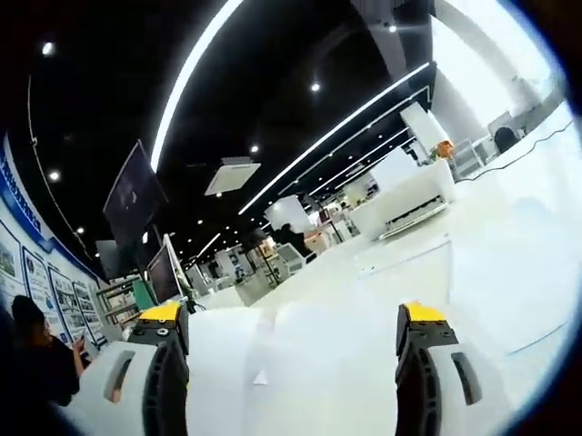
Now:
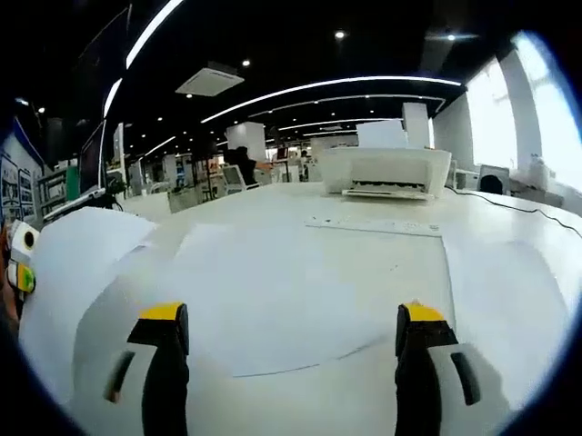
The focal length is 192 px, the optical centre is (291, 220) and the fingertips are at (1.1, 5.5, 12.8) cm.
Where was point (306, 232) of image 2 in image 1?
[359, 285]
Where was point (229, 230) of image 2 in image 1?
[308, 302]
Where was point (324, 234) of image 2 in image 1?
[371, 281]
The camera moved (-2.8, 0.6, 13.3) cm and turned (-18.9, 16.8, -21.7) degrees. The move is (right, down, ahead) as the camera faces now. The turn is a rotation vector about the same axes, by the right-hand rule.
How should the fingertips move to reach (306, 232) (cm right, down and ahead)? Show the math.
Same point in image 1: (359, 285)
Lens distortion: too large to triangulate
Estimated depth ≈ 30.5 cm
Right of the camera ≈ 2.2 cm
Down from the camera ≈ 2.0 cm
Offset = (right, down, depth) - fingertips = (2.2, 2.0, 30.5) - (1.1, 5.5, 12.8) = (1.1, -3.5, 17.7) cm
Is that point where the fingertips would close? no
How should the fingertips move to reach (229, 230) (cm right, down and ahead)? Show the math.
Same point in image 1: (308, 302)
Lens distortion: small
Without the rotation = (308, 302) rotated by (18.9, -16.8, 21.7) degrees = (234, 227)
Disparity in x = 234 - 229 = 5 px, too small to triangulate
Estimated depth ≈ 35.2 cm
Right of the camera ≈ -11.9 cm
Down from the camera ≈ 1.8 cm
Offset = (right, down, depth) - fingertips = (-11.9, 1.8, 35.2) - (1.1, 5.5, 12.8) = (-13.0, -3.7, 22.4) cm
Is that point where the fingertips would close? no
